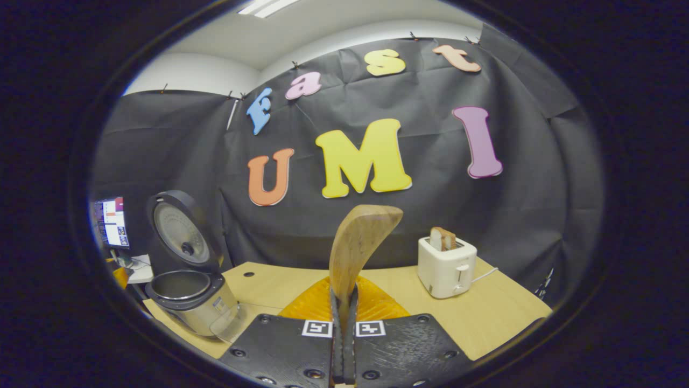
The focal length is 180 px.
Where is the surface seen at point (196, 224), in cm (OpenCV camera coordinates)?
(-28.0, 3.2, 25.0)

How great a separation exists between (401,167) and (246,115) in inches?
43.32

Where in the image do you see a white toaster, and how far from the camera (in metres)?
(445, 268), 0.364 metres

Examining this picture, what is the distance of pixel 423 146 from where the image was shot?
54.4cm

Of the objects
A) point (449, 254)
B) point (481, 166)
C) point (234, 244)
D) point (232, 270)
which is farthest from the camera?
point (234, 244)

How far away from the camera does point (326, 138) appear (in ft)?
2.248

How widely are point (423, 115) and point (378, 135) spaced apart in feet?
0.682

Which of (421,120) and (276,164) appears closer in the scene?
(421,120)

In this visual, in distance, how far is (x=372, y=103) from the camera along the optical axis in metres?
0.605

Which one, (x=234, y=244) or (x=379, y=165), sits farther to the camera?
(x=234, y=244)

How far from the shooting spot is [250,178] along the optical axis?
2.866 ft

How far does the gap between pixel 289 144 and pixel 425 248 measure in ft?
2.507

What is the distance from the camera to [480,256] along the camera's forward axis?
531mm

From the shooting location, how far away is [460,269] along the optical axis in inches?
13.42

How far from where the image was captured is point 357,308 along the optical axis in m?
0.090

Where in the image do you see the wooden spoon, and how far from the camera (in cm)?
(358,247), 9.7 cm

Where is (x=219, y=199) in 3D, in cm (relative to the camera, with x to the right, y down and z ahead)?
(-85.5, -8.7, 101.2)

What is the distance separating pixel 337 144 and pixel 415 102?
0.380 m

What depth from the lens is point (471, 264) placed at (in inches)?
13.56
